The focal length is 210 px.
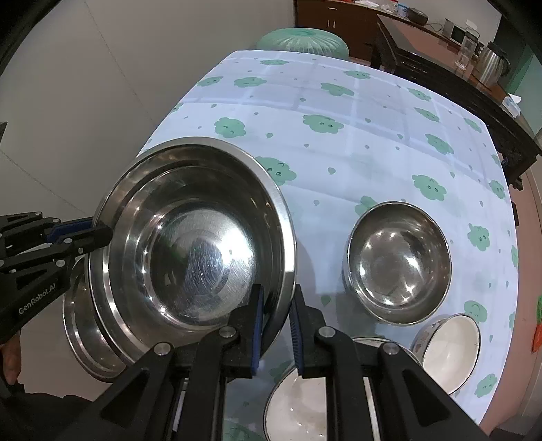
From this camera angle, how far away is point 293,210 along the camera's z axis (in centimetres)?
26.8

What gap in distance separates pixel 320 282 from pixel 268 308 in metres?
0.133

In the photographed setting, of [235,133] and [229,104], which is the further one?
[229,104]

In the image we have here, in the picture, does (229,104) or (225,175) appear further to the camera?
(229,104)

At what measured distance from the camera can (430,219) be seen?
18.6 cm

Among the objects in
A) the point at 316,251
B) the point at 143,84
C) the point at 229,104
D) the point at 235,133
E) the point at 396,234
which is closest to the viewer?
the point at 396,234

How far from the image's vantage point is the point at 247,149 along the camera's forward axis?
31.4cm

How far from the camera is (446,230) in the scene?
0.234 m

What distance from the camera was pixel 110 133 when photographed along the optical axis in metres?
0.463

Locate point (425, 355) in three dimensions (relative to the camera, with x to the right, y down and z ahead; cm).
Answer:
(16.2, 13.6, 14.3)

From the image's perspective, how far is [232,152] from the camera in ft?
0.436

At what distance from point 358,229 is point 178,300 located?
0.594 feet

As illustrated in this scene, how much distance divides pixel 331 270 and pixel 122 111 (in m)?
0.708

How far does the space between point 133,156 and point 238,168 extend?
0.659 m

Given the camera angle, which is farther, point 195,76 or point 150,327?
point 195,76

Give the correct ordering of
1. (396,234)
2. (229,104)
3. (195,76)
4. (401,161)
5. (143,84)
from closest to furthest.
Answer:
(396,234) < (401,161) < (229,104) < (143,84) < (195,76)

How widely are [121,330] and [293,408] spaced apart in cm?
20.2

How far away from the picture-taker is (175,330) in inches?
5.90

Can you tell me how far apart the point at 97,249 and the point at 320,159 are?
0.294 m

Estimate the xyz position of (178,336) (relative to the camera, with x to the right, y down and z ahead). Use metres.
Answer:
(-0.077, 0.094, 0.144)

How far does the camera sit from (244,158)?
0.426 ft

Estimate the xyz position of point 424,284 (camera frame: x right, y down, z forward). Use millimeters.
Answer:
(167, 65, 178)

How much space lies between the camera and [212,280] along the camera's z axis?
16.6 cm
